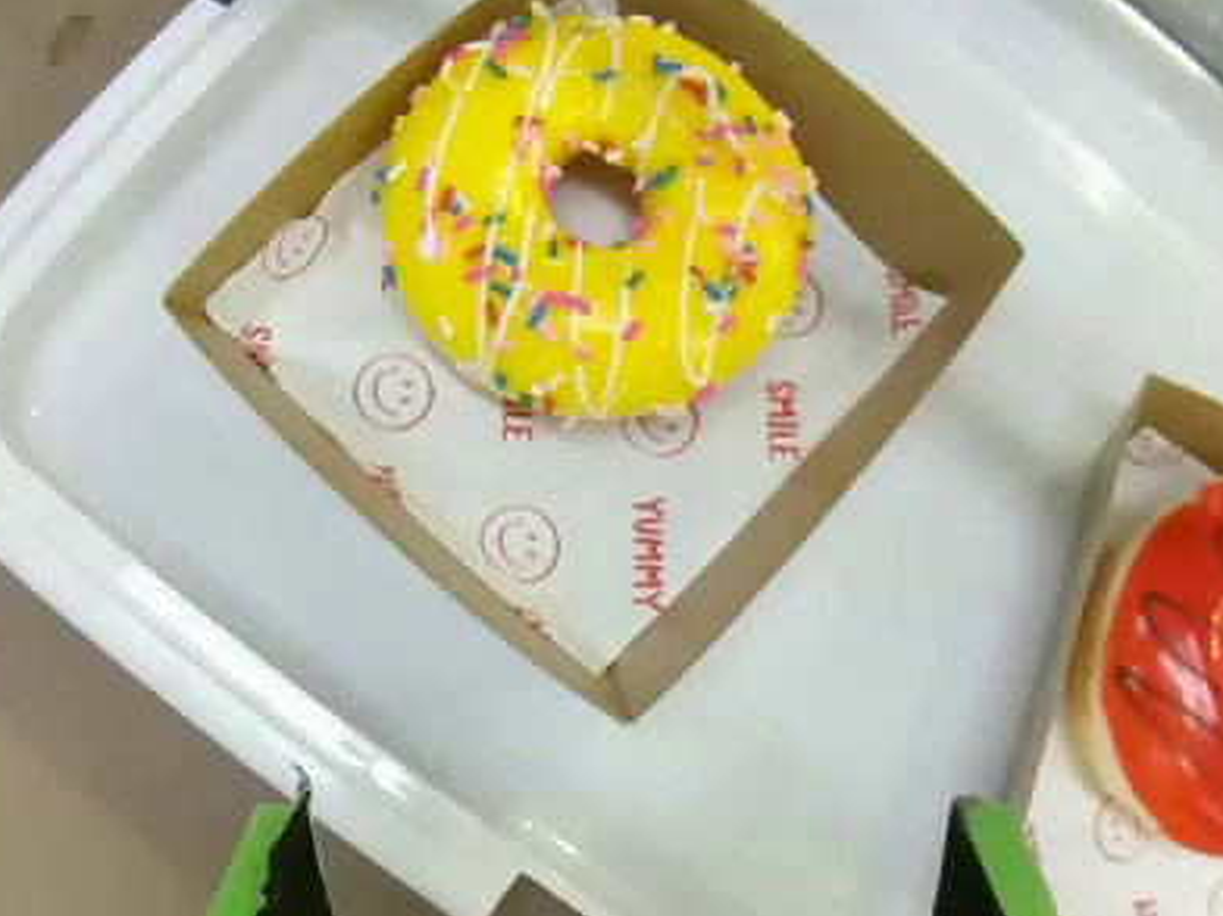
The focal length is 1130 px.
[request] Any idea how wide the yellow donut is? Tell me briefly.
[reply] It measures about 9 cm.
